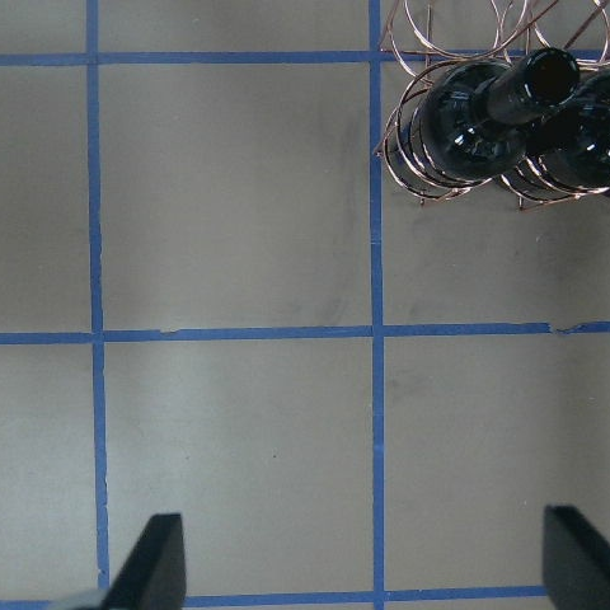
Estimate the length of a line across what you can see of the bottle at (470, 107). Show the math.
True size ≈ 6.5 cm
Endpoints: (438, 81), (525, 150)
Apparent size = √((525 − 438)² + (150 − 81)²) = 111 px
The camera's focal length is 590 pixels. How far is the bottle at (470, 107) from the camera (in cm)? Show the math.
Depth = focal length × true size / apparent size = 590 × 6.5 / 111 = 34.5 cm
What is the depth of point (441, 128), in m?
0.35
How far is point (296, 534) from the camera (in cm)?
52.3
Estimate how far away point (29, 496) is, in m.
0.52
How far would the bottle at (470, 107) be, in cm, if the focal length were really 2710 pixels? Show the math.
Depth = focal length × true size / apparent size = 2710 × 6.5 / 111 = 158.7 cm
